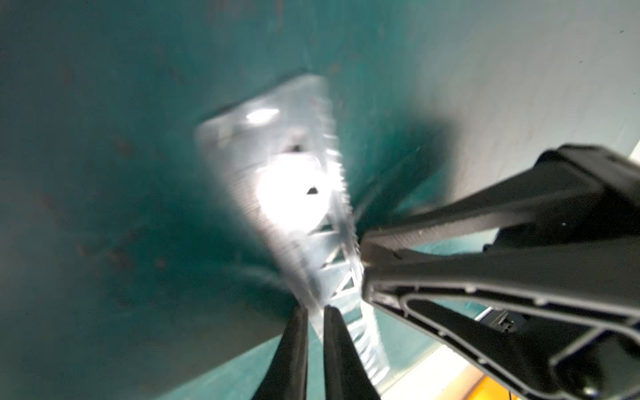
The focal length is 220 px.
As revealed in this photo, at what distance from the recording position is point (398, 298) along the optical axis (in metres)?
0.09

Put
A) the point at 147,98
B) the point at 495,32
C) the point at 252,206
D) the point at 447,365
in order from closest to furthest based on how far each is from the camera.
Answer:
the point at 147,98
the point at 252,206
the point at 495,32
the point at 447,365

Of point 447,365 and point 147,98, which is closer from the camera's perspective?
point 147,98

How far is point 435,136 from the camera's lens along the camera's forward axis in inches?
3.66

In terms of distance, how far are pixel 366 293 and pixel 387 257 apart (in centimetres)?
1.6

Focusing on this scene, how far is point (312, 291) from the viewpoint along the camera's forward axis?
93 millimetres

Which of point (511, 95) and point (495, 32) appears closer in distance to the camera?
point (495, 32)

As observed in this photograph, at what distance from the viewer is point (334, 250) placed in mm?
90

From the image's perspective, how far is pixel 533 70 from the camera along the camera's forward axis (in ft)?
0.36

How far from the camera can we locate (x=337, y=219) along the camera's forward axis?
0.08 meters

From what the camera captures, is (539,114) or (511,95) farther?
(539,114)

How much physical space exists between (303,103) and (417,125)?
0.05 metres

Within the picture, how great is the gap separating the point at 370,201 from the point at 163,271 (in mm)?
72

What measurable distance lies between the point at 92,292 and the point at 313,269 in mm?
63

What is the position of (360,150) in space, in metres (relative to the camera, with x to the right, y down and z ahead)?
(0.015, -0.014, 0.077)

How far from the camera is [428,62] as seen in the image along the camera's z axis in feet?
0.25

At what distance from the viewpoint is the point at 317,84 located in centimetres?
6.0

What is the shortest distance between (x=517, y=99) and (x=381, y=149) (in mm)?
90

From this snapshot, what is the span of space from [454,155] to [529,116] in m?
0.07

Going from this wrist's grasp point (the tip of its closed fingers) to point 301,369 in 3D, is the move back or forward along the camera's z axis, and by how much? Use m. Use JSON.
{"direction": "back", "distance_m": 0.027}

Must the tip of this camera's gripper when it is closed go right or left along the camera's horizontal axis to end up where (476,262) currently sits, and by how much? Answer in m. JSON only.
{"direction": "right", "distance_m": 0.051}

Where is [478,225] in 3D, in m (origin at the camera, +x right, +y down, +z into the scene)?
(0.063, 0.011, 0.088)

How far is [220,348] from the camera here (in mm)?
82

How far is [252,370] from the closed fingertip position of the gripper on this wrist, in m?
0.03

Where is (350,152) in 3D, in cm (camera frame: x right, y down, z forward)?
(1.1, -1.3, 7.5)

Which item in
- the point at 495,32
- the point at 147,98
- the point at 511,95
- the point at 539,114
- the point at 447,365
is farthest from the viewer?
the point at 447,365

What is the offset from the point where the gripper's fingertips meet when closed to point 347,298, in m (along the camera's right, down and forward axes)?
(0.015, -0.004, 0.011)
